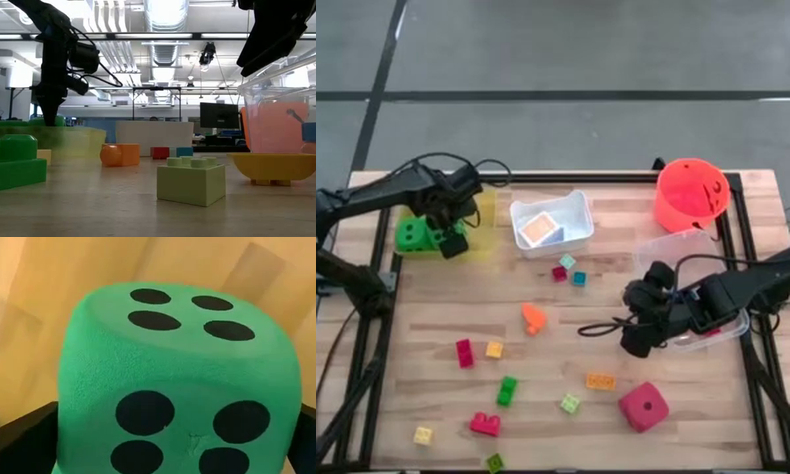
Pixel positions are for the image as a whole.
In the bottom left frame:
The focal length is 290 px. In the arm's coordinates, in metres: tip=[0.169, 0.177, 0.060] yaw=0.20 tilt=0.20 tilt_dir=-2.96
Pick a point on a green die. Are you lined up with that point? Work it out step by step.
Green die: at (177, 404)
Spot straight below the gripper: (170, 412)
Gap right in the picture: about 0.005 m
Gap up in the picture: about 0.018 m
Picture right, in the arm's axes = (cos(yaw), sin(yaw)) = (cos(0.20), sin(0.20)) = (0.980, 0.199)
Picture up, in the arm's axes = (-sin(yaw), cos(yaw)) = (-0.199, 0.980)
Move = gap right * picture right + gap up * picture up = 0.005 * (0.980, 0.199) + 0.018 * (-0.199, 0.980) = (0.001, 0.019) m
Goal = tip + move = (0.169, 0.177) + (0.001, 0.019) = (0.170, 0.196) m
Length of the move = sqrt(0.001^2 + 0.019^2) = 0.019 m
Lined up (within 0.02 m)? 0.019 < 0.02, so yes
